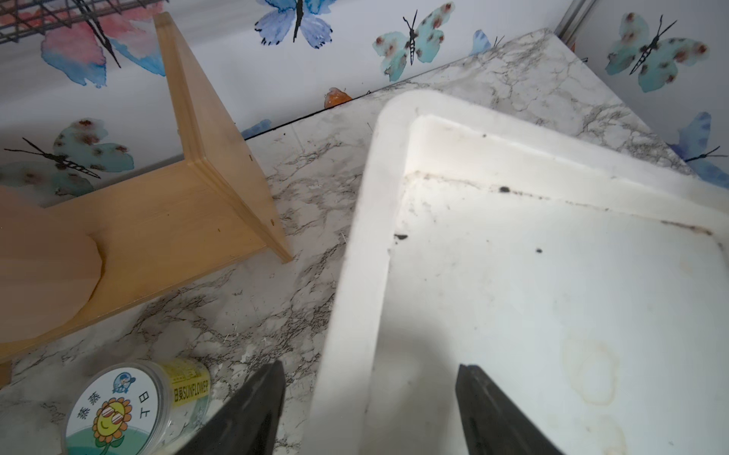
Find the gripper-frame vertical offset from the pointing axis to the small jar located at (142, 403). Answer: down 0.141 m
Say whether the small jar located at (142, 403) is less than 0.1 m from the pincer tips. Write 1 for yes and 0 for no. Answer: 0
